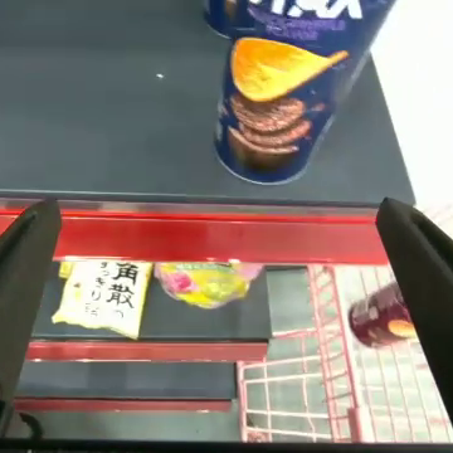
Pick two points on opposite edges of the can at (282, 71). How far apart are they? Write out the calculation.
Physical size: about 6.0 cm
Edge pixels: (231, 47), (341, 100)
Apparent size = sqrt((341 - 231)^2 + (100 - 47)^2) = 122 px
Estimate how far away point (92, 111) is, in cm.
28.7
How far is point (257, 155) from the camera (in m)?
0.238
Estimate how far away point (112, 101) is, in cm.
29.2
